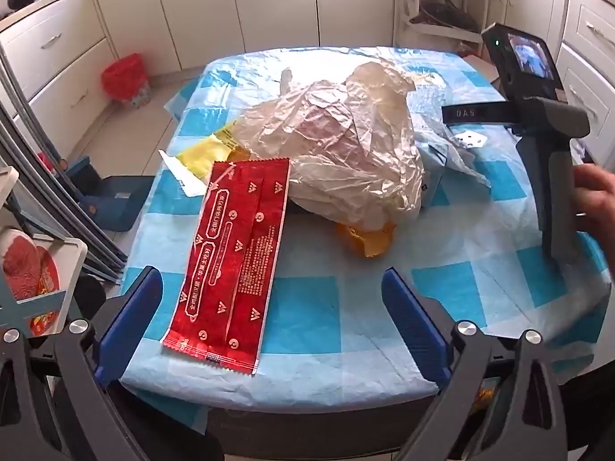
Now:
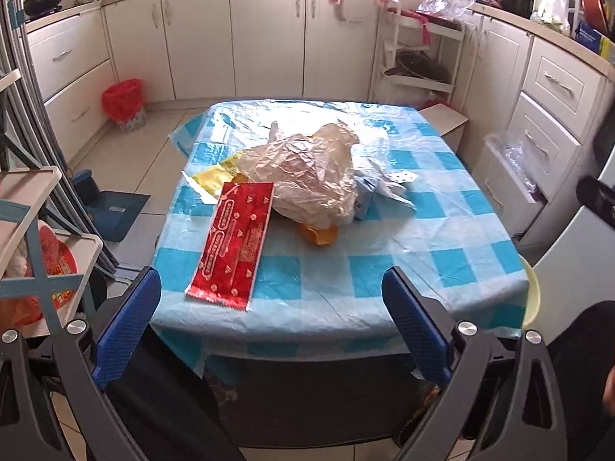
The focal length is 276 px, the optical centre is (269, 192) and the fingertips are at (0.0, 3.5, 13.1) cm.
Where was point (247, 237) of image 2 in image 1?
[251, 252]
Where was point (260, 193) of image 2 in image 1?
[269, 176]
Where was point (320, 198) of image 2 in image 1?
[369, 180]
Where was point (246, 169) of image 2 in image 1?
[246, 139]
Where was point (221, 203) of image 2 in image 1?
[210, 196]
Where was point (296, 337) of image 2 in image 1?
[332, 409]
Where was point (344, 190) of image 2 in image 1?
[406, 166]
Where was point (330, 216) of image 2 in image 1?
[386, 211]
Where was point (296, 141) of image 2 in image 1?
[320, 91]
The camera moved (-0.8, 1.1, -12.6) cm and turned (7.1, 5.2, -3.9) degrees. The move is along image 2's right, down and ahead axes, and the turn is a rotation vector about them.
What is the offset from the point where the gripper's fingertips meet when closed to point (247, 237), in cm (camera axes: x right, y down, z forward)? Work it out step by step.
In image 1: (251, 252)
Lens distortion: small
Without the rotation = (251, 252) rotated by (-7.1, -5.2, 3.9) degrees = (219, 288)
Parallax in y = 288 - 237 = 51 px
Pixels from centre = 288 - 192 = 96 px
Depth = (focal length * move down - pixels from centre * move ahead) / parallax = (276 * 1.1 - 96 * (-12.6)) / 51 = (303.6 - (-1209.6)) / 51 = 1513.2 / 51 = 29.7 cm
Right of the camera = (x - centre x) * depth / focal length = (247 - 269) * 29.7 / 276 = -2.4 cm
Down from the camera = (y - centre y) * depth / focal length = (237 - 192) * 29.7 / 276 = 4.8 cm
Offset = (right, down, depth) - fingertips = (-2.4, 4.8, 29.7) - (0.0, 3.5, 13.1) = (-2.4, 1.3, 16.6) cm
Is that point where the fingertips would close? no
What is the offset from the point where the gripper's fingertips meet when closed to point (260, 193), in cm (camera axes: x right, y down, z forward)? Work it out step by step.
In image 1: (269, 176)
Lens distortion: small
Without the rotation = (269, 176) rotated by (-7.1, -5.2, 3.9) degrees = (244, 209)
Parallax in x = 244 - 260 = -16 px
Pixels from centre = 244 - 269 = -25 px
Depth = (focal length * move right - pixels from centre * move ahead) / parallax = (276 * (-0.8) - (-25) * (-12.6)) / (-16) = (-220.8 - 315) / (-16) = -535.8 / (-16) = 33.5 cm
Right of the camera = (x - centre x) * depth / focal length = (260 - 269) * 33.5 / 276 = -1.1 cm
Down from the camera = (y - centre y) * depth / focal length = (193 - 192) * 33.5 / 276 = 0.1 cm
Offset = (right, down, depth) - fingertips = (-1.1, 0.1, 33.5) - (0.0, 3.5, 13.1) = (-1.1, -3.4, 20.4) cm
Is that point where the fingertips would close? no
